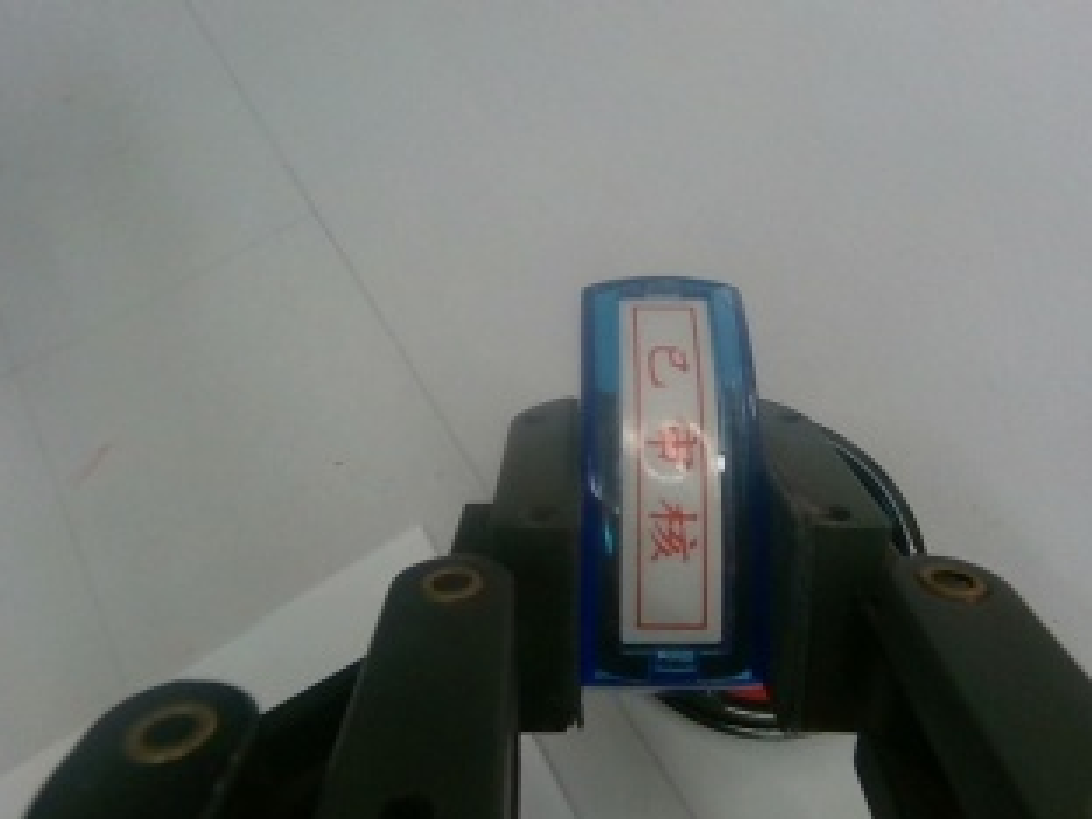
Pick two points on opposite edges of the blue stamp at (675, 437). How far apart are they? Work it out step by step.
Physical span: about 5.1 cm
Edge pixels: (675, 278), (675, 687)
Apparent span = 687 - 278 = 409 px
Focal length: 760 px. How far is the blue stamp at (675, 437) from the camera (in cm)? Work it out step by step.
Distance from the camera = focal length * physical span / apparent span = 760 * 5.1 / 409 = 9.5 cm
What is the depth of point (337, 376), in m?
0.20
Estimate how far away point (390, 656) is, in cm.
6.1
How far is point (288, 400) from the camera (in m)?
0.20
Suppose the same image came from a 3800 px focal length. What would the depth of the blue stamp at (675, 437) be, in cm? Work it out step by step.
Distance from the camera = focal length * physical span / apparent span = 3800 * 5.1 / 409 = 47.4 cm
